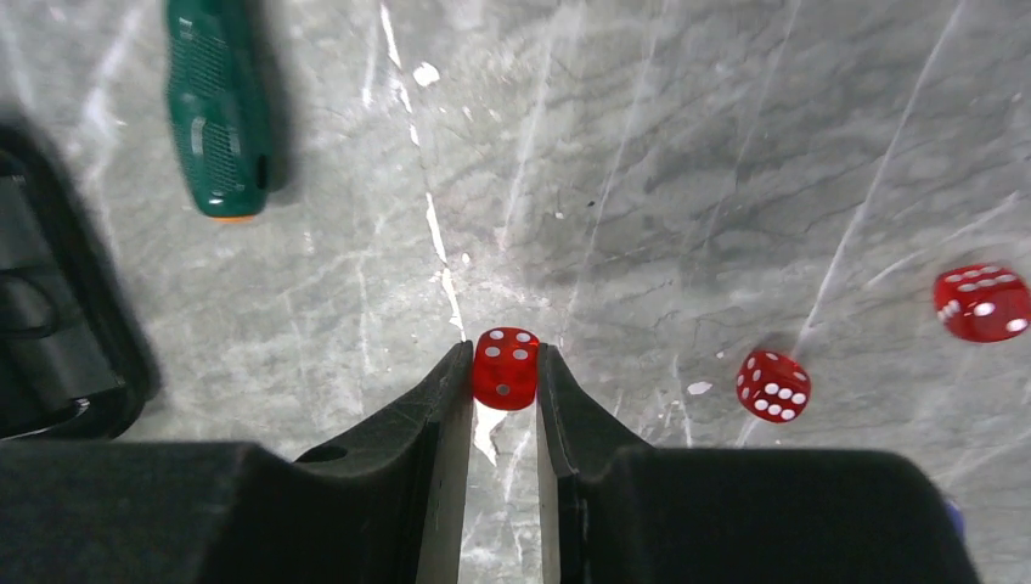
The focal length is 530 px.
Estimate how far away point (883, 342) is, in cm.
17.6
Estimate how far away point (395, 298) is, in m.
0.197
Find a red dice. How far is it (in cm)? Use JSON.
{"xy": [775, 388], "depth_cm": 16.9}
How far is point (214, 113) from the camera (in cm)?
15.4
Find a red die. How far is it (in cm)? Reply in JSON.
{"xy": [982, 298], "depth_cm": 15.0}
